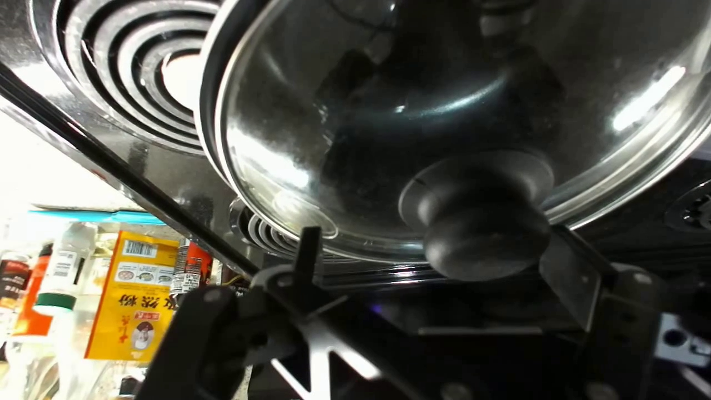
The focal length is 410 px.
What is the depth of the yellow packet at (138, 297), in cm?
53.5
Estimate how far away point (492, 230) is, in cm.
14.2
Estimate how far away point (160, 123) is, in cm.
27.8
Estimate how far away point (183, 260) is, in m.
0.557
